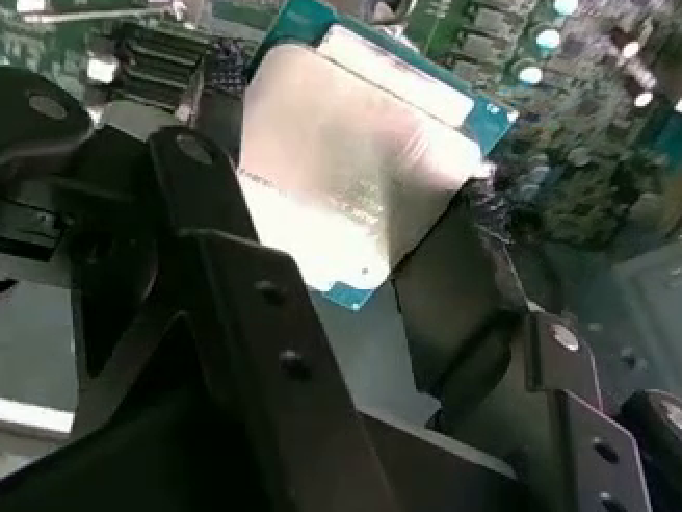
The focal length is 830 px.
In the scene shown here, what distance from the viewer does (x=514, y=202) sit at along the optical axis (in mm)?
349

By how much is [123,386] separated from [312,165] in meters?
0.064

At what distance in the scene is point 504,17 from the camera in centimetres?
29.3

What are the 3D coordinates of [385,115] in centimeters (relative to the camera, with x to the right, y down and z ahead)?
(0.7, -2.4, 14.0)

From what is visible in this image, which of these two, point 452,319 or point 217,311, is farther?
point 452,319

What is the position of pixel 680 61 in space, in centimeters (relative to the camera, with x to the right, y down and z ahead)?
(12.1, -7.0, 30.1)

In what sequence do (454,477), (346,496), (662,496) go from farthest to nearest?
(662,496), (454,477), (346,496)

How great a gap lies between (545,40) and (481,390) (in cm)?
20.6

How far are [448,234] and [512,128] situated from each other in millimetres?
189

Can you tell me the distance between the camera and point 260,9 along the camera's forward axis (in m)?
0.289

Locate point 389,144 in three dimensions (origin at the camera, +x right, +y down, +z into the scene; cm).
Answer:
(0.8, -1.9, 14.4)

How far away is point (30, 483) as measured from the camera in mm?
63

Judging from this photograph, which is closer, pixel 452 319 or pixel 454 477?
pixel 454 477

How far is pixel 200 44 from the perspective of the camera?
29.7cm

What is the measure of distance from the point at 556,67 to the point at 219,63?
8.20 inches

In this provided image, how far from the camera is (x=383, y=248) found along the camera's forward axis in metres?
0.157

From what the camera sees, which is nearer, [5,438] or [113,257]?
[113,257]

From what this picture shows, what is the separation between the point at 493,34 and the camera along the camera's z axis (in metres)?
0.301

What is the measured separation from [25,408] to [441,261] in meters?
0.113

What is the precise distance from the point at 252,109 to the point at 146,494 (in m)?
0.084

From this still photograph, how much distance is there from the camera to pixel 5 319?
0.735ft

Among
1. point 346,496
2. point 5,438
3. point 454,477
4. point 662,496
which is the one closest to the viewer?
point 346,496

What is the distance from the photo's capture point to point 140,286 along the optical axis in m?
0.106
